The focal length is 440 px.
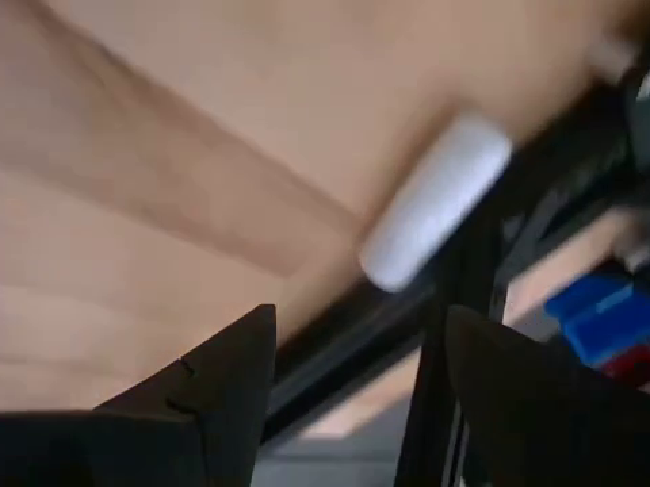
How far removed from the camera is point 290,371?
0.24 m

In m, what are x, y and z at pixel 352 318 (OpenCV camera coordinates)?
(0.015, 0.039, 0.229)

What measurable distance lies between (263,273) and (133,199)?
6.7 centimetres

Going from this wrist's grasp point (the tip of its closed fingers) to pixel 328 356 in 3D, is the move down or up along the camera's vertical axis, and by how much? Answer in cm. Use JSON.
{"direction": "down", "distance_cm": 4.3}

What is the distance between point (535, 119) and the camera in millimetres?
178

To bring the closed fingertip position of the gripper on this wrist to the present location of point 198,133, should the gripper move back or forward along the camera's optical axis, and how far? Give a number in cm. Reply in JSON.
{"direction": "forward", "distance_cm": 2.3}

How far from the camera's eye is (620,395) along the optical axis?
63 millimetres

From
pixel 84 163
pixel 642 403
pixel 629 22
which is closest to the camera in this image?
pixel 642 403

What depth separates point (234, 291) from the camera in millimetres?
194

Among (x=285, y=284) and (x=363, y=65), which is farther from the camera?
(x=285, y=284)

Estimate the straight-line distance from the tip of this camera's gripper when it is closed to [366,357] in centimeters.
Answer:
14.3

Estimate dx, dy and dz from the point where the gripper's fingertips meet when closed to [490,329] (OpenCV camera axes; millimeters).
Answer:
(23, -1, -19)

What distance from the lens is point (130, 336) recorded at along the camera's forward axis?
0.19m

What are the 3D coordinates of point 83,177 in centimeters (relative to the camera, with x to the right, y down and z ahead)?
(-7.2, -2.0, 13.0)

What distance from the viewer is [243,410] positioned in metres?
0.07

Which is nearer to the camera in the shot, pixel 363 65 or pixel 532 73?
pixel 363 65

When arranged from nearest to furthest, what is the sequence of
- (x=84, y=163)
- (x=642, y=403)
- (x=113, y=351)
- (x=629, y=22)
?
1. (x=642, y=403)
2. (x=84, y=163)
3. (x=629, y=22)
4. (x=113, y=351)

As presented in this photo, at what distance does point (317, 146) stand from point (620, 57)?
0.12m

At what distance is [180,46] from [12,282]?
0.335 ft

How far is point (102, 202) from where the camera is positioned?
0.14 meters

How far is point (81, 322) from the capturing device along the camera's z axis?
177 millimetres

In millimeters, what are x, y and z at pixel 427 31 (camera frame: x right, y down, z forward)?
(31, -65, 133)

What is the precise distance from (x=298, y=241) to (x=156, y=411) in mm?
130

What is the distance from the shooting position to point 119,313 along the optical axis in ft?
0.59

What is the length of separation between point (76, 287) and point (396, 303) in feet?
0.45

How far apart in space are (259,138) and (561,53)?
11.4cm

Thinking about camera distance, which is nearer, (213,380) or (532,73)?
(213,380)
